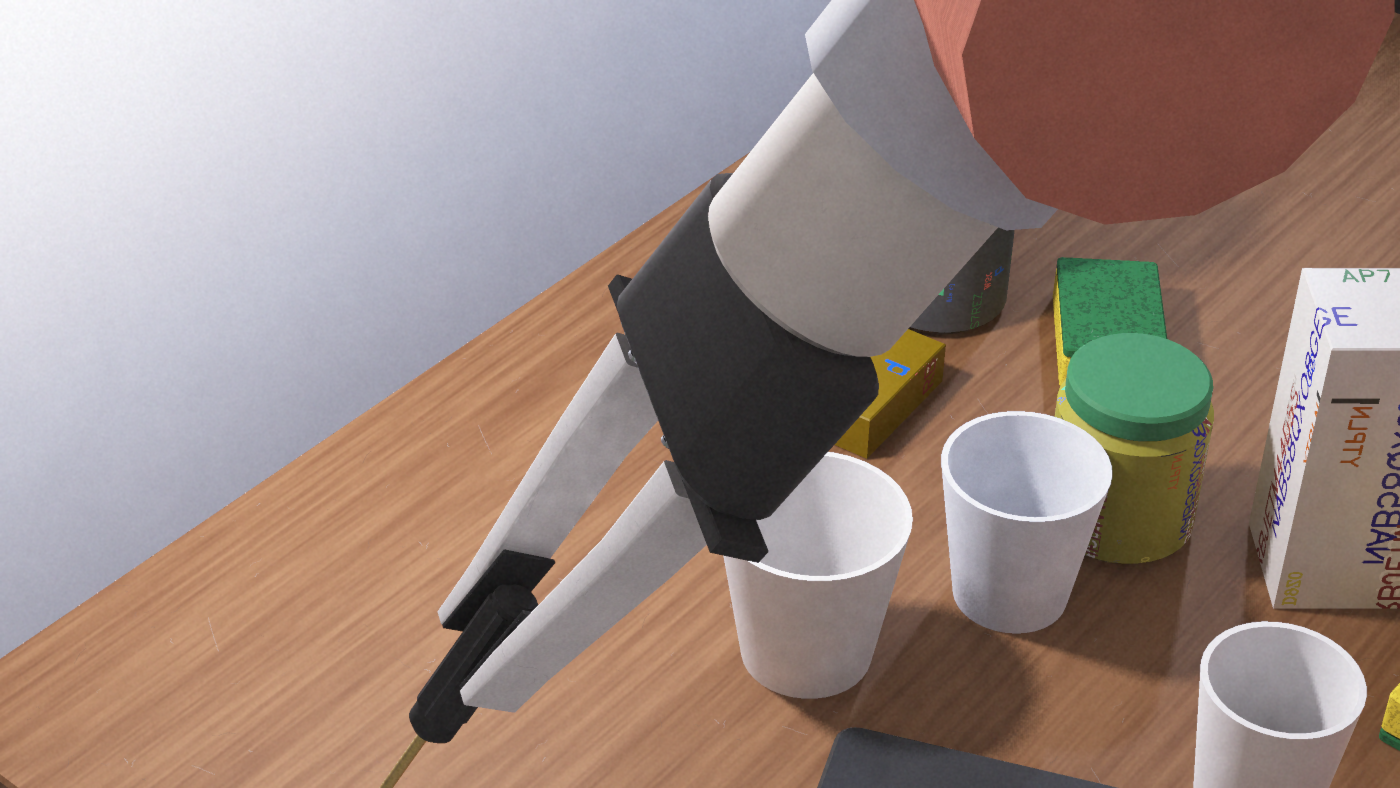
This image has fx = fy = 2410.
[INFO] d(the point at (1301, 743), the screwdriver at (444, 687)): 39.3 cm
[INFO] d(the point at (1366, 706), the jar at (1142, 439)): 16.2 cm
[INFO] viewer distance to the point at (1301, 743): 97.5 cm
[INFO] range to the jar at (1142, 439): 114.8 cm
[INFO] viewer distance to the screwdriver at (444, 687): 75.7 cm
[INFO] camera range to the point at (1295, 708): 104.1 cm
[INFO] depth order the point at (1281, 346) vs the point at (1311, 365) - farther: the point at (1281, 346)
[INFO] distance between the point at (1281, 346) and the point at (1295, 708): 35.0 cm
